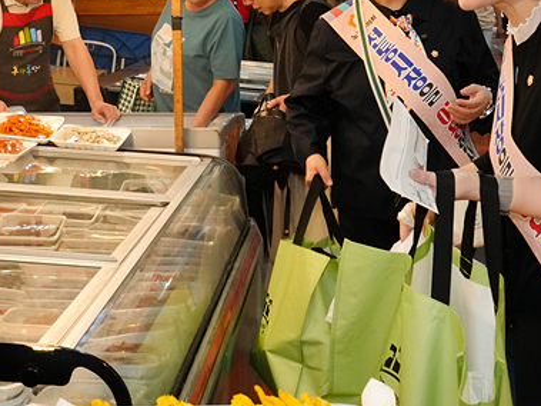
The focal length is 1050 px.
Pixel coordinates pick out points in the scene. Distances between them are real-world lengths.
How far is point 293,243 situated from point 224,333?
30.0 inches

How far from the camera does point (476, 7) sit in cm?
231

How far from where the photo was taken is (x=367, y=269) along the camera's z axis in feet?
7.46

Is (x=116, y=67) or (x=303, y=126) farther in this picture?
(x=116, y=67)

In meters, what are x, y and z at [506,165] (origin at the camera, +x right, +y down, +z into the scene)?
(0.53, -0.09, 2.38)

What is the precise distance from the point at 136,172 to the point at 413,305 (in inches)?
79.9

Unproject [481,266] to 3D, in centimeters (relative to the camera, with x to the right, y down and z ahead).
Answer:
(44, 13, 222)

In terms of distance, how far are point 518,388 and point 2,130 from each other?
2.68 m

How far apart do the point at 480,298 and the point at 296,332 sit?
0.43 metres

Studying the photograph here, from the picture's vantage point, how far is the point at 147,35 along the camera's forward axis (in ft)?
33.0

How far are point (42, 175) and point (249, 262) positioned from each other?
850 millimetres

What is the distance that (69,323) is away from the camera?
2328 millimetres

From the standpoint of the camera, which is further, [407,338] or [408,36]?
[408,36]

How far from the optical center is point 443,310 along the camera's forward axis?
6.99 ft

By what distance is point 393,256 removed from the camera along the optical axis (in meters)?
2.28

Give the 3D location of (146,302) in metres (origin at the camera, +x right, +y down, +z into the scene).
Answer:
(-0.31, 0.24, 2.63)

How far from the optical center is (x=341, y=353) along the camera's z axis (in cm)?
234

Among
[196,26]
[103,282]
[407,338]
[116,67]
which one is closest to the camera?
[407,338]

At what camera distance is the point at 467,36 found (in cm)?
368

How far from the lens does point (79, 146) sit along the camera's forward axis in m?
4.30

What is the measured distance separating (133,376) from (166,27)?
9.95ft

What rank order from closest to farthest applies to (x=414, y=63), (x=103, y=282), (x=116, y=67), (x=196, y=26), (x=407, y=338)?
1. (x=407, y=338)
2. (x=103, y=282)
3. (x=414, y=63)
4. (x=196, y=26)
5. (x=116, y=67)

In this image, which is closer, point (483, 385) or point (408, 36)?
point (483, 385)
